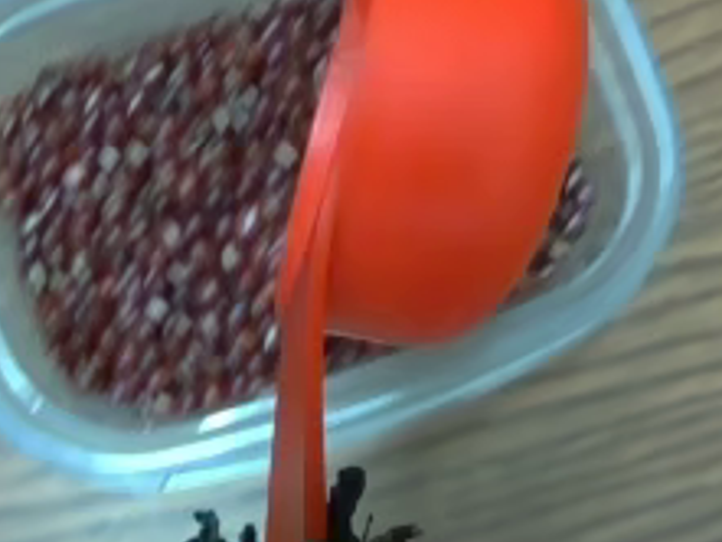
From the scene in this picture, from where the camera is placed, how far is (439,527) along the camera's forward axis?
0.936ft

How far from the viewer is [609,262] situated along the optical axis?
0.732 feet

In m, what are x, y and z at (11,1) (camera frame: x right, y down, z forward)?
(-0.075, -0.058, 0.221)

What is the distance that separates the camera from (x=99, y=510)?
0.282 m

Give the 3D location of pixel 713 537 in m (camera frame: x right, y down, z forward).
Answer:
(0.094, 0.070, 0.288)

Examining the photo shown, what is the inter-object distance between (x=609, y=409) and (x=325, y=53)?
0.403 feet

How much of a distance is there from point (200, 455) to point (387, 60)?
10.8 cm

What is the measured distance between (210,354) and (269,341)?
0.014 metres

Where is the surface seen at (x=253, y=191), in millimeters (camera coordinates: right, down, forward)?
(-25, -19, 245)

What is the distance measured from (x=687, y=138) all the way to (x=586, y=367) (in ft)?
0.233

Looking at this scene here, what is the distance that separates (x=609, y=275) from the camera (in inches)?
8.70

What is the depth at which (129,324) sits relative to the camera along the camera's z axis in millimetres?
241

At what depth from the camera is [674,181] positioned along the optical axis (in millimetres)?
221

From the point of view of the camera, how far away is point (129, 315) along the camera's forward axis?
0.793 feet

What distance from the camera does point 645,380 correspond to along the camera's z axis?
0.292 metres

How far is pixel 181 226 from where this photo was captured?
0.801 ft
